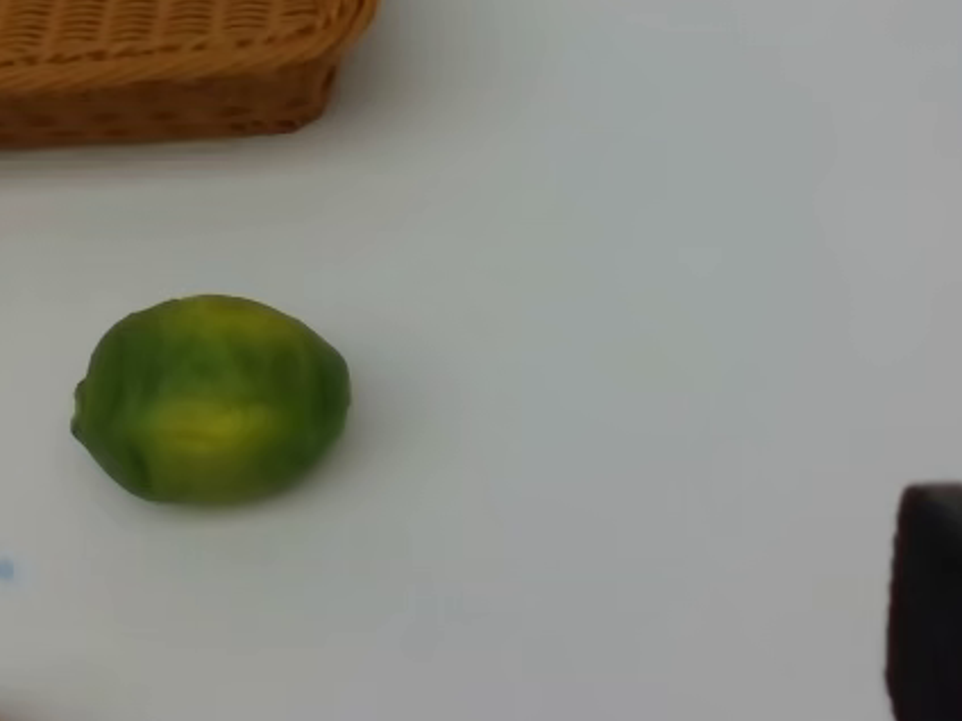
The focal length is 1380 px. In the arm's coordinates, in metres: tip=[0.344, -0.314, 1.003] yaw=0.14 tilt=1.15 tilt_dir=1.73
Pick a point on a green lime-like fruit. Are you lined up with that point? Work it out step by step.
Green lime-like fruit: at (212, 397)
Going straight down, the gripper lands: below the picture
Error right in the picture ≈ -0.054 m
Error up in the picture ≈ 0.172 m
Picture right, in the arm's axes = (cos(yaw), sin(yaw)) = (cos(0.14), sin(0.14)) = (0.990, 0.140)
Picture up, in the arm's axes = (-sin(yaw), cos(yaw)) = (-0.140, 0.990)
Move = error right × picture right + error up × picture up = -0.054 × (0.990, 0.140) + 0.172 × (-0.140, 0.990) = (-0.078, 0.163) m
New position = tip + move = (0.344, -0.314) + (-0.078, 0.163) = (0.266, -0.151) m
Length of the move = √((-0.078)² + 0.163²) = 0.181 m
Lined up (within 0.02 m)? 0.181 ≥ 0.02, so no
